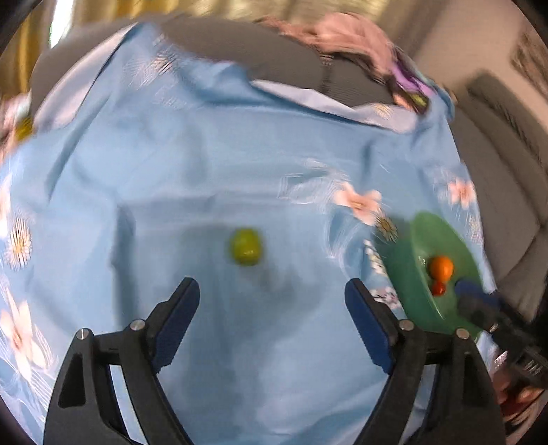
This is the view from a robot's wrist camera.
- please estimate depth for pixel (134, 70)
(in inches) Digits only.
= 10.6
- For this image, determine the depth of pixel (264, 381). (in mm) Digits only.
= 158
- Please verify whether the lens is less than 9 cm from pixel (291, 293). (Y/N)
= N.
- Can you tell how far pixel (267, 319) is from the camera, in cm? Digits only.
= 19.7
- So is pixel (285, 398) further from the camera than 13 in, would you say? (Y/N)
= N.
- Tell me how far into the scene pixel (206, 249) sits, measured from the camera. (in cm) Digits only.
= 22.0
